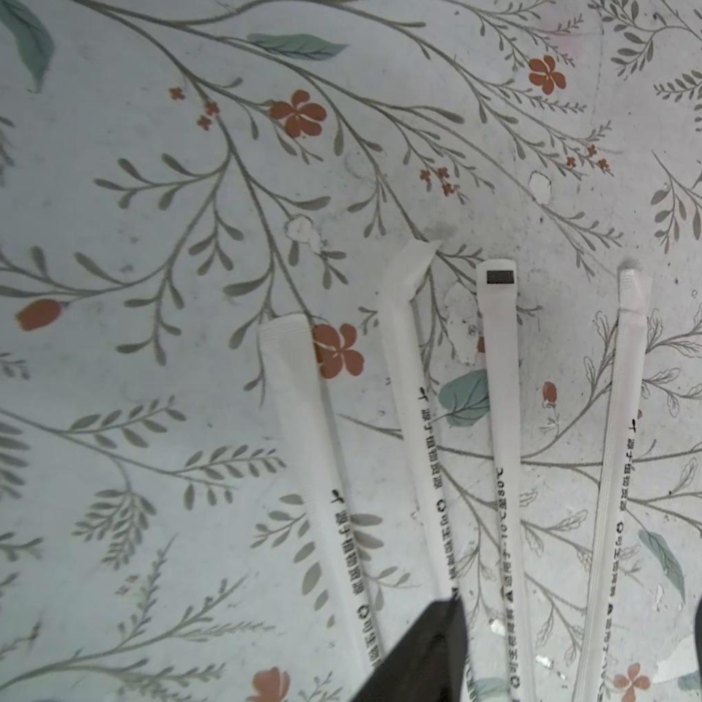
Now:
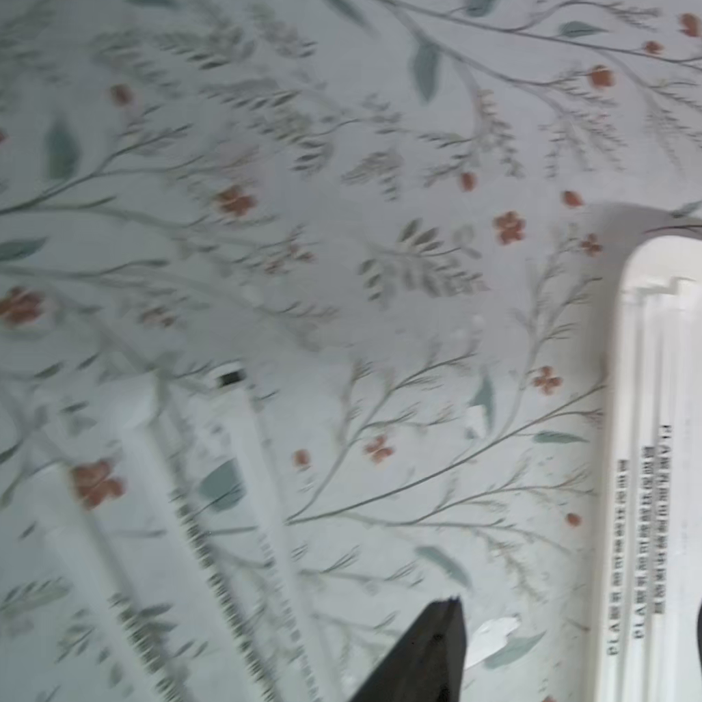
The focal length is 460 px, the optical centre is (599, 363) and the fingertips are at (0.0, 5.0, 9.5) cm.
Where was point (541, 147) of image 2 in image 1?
out of view
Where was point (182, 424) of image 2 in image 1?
[437, 312]
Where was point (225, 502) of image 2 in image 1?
[463, 417]
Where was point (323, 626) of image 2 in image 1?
[532, 591]
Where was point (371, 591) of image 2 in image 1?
[587, 566]
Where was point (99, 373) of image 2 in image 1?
[366, 224]
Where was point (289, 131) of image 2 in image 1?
[616, 15]
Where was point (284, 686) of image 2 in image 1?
[476, 648]
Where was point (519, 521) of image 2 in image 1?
out of view
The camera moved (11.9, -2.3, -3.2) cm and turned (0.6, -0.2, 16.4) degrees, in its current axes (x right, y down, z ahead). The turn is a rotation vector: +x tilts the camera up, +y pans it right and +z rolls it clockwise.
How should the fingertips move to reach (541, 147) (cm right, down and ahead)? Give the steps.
In image 1: out of view, so can't triangulate
Estimated depth ≈ 25.3 cm
Right of the camera ≈ -3.2 cm
Down from the camera ≈ -11.1 cm
From the fingertips = (right, down, depth) − fingertips = (-3.2, -11.1, 25.3) − (0.0, 5.0, 9.5) = (-3.2, -16.1, 15.8) cm
Between the fingers? no
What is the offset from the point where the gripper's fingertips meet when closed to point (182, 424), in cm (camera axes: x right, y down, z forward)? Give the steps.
In image 1: (437, 312)
Lens distortion: small
Corrected for the turn = (437, 312) rotated by (-0.6, 0.2, -16.4) degrees = (432, 364)
Disparity in x = 432 − 182 = 250 px
Pixels from centre = 432 − 599 = -167 px
Depth = (focal length × move right − pixels from centre × move ahead) ÷ disparity = (460 × 11.9 − (-167) × (-3.2)) ÷ 250 = (5474 − 534.4) ÷ 250 = 4939.6 ÷ 250 = 19.8 cm
Right of the camera = (x − centre x) × depth ÷ focal length = (182 − 599) × 19.8 ÷ 460 = -17.9 cm
Down from the camera = (y − centre y) × depth ÷ focal length = (424 − 363) × 19.8 ÷ 460 = 2.6 cm
From the fingertips = (right, down, depth) − fingertips = (-17.9, 2.6, 19.8) − (0.0, 5.0, 9.5) = (-17.9, -2.4, 10.3) cm
Between the fingers? no
